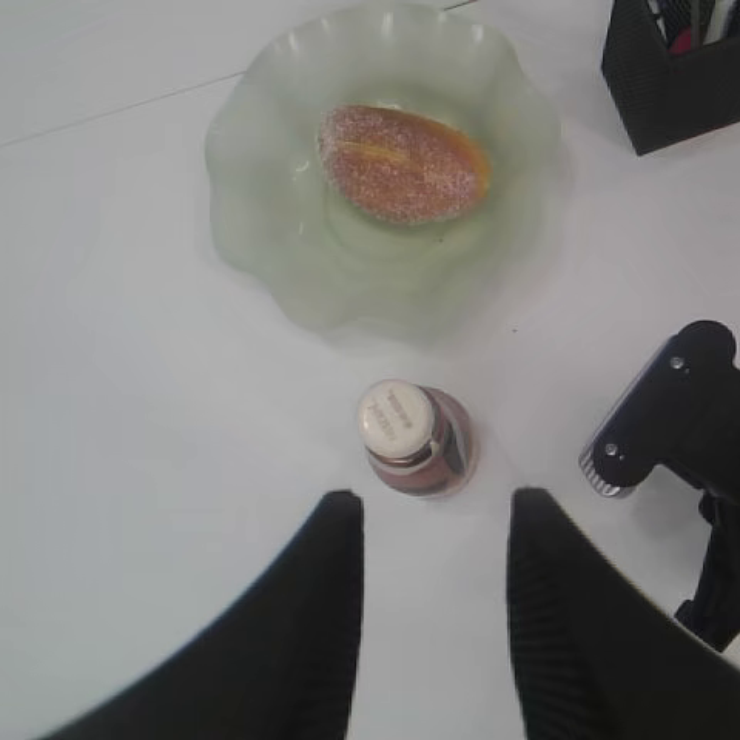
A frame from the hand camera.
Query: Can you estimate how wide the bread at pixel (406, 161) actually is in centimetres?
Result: 6.6 centimeters.
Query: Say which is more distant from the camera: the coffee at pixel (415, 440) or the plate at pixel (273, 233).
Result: The plate.
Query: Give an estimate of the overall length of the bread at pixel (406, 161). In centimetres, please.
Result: 10.6 centimeters.
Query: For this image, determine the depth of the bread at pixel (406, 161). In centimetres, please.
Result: 44.8 centimeters.
